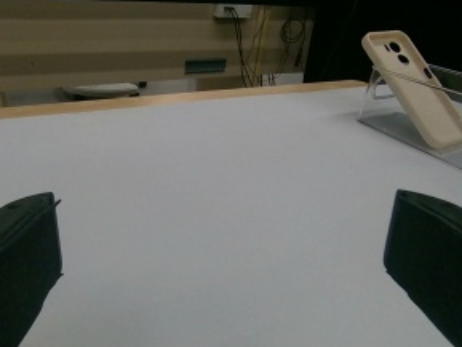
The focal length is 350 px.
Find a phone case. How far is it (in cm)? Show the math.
Location: (389, 47)
Endpoints: (380, 33), (454, 145)
Apparent span = sqrt((454 - 380)^2 + (145 - 33)^2) = 134 px
Actual span ≈ 17.3 cm
Distance = focal length * actual span / apparent span = 350 * 17.3 / 134 = 45.2 cm
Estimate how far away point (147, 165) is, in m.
0.333
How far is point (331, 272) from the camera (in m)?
0.227
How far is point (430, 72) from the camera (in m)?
0.449
